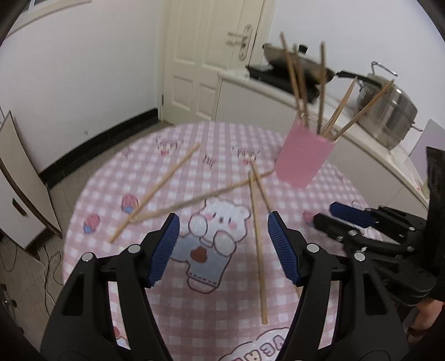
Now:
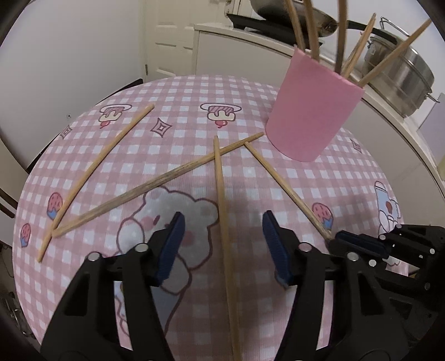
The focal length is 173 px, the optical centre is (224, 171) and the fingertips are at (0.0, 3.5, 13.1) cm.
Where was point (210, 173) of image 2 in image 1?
[244, 191]
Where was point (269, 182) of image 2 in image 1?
[277, 198]
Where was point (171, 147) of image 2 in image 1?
[218, 174]
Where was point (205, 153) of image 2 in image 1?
[239, 179]
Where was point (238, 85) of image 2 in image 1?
[255, 133]
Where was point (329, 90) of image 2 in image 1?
[312, 146]
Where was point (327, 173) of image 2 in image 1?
[314, 195]
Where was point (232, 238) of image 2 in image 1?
[258, 226]
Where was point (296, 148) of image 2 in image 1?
[294, 179]
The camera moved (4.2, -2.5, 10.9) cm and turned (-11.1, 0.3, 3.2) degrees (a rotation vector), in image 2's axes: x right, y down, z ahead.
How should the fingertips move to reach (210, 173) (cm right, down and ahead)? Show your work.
Same point in image 1: (244, 191)
Lens distortion: small
Corrected for the turn = (244, 191) rotated by (11.1, -0.3, -3.2) degrees = (243, 156)
Shift in x = 243 - 210 = 33 px
Pixels from centre = 243 - 224 = 19 px
Depth = (focal length * move right - pixels from centre * move ahead) / shift = (173 * 4.2 - 19 * 10.9) / 33 = (726.6 - 207.1) / 33 = 519.5 / 33 = 15.7 cm
Right of the camera = (x - centre x) * depth / focal length = (210 - 224) * 15.7 / 173 = -1.3 cm
Down from the camera = (y - centre y) * depth / focal length = (173 - 171) * 15.7 / 173 = 0.2 cm
From the fingertips = (right, down, depth) - fingertips = (-1.3, 0.2, 15.7) - (0.0, 3.5, 13.1) = (-1.3, -3.3, 2.6) cm
Is that point where the fingertips would close? no
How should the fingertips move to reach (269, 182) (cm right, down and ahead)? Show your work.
Same point in image 1: (277, 198)
Lens distortion: small
Corrected for the turn = (277, 198) rotated by (11.1, -0.3, -3.2) degrees = (276, 161)
Shift in y = 161 - 182 = -21 px
Pixels from centre = 161 - 171 = -10 px
Depth = (focal length * move down - pixels from centre * move ahead) / shift = (173 * (-2.5) - (-10) * 10.9) / (-21) = (-432.5 - (-109)) / (-21) = -323.5 / (-21) = 15.4 cm
Right of the camera = (x - centre x) * depth / focal length = (269 - 224) * 15.4 / 173 = 4.0 cm
Down from the camera = (y - centre y) * depth / focal length = (182 - 171) * 15.4 / 173 = 1.0 cm
From the fingertips = (right, down, depth) - fingertips = (4.0, 1.0, 15.4) - (0.0, 3.5, 13.1) = (4.0, -2.5, 2.3) cm
Is that point where the fingertips would close? no
